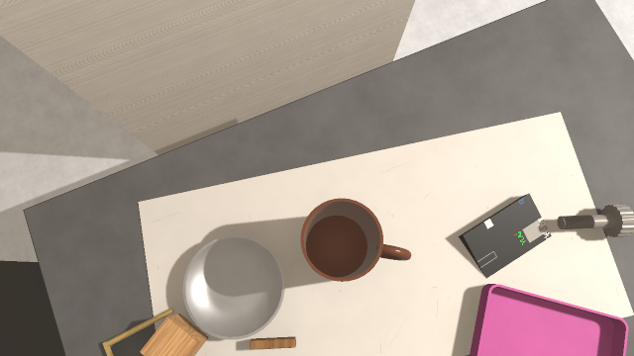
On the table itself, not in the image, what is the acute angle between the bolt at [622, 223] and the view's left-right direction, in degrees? 2
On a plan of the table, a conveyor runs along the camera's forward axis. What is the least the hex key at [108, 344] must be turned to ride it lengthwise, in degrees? 62
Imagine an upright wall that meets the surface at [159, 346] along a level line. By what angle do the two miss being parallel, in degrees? 90
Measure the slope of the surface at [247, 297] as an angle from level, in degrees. 0
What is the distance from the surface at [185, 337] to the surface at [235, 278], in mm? 83
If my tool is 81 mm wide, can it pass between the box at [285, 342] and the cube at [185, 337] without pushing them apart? No
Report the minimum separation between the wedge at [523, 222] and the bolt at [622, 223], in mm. 12
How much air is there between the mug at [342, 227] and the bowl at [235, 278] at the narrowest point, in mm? 29
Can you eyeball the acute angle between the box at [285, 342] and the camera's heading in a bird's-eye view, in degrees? 86
